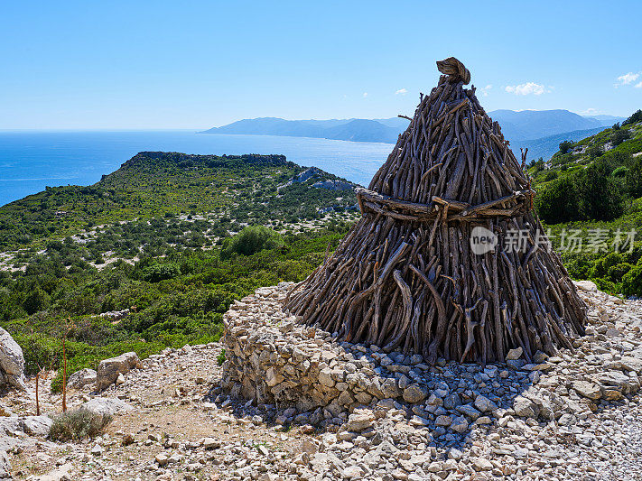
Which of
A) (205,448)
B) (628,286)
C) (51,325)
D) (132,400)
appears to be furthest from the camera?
(51,325)

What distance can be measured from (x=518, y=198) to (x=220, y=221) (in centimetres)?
5102

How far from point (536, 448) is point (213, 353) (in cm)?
829

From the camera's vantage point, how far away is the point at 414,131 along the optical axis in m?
8.71

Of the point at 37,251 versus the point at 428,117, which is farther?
the point at 37,251

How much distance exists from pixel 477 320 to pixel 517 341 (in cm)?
81

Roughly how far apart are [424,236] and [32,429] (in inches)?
293

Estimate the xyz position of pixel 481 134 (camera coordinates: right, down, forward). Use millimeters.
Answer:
(3030, -2011, 8147)

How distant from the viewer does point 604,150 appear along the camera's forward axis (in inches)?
2138

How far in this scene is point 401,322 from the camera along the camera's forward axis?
302 inches

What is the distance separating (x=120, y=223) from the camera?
57.5 m

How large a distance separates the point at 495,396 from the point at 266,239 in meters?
31.7

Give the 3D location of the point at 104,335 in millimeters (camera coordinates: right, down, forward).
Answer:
(-8082, 3536, 15710)

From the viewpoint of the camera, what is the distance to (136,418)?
7949 mm

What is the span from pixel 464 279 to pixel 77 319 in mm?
16729

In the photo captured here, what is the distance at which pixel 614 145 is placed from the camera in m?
55.6

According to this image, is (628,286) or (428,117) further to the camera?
(628,286)

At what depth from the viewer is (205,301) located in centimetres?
1811

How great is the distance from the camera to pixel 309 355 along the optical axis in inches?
289

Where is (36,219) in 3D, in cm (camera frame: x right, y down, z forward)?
(-3982, -290, 5873)

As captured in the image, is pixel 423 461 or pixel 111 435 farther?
pixel 111 435

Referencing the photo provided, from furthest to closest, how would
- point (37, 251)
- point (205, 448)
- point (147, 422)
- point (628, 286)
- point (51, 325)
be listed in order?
point (37, 251) → point (51, 325) → point (628, 286) → point (147, 422) → point (205, 448)

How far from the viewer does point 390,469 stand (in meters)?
5.24
